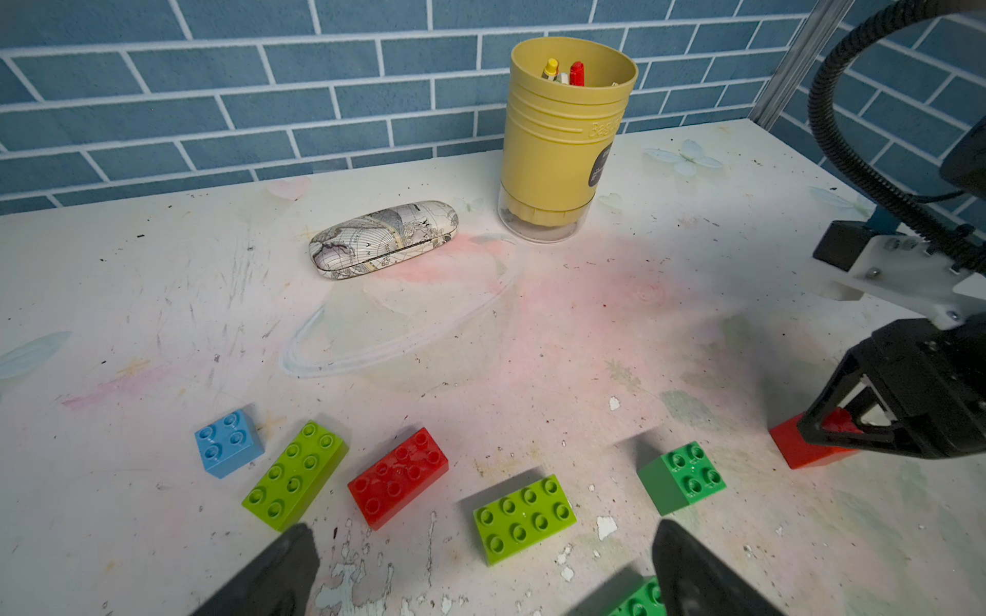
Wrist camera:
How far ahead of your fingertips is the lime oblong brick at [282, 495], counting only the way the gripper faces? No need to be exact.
Approx. 0.10 meters
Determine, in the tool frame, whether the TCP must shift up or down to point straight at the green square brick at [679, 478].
Down
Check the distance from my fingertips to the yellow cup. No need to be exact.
Approx. 0.31 meters
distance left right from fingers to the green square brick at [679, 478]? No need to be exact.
Right by 0.13 meters
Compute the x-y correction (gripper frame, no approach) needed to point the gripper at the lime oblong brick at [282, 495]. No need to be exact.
Left by 0.13 meters, down by 0.11 meters
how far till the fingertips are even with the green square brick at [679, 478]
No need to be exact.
Approx. 0.10 meters
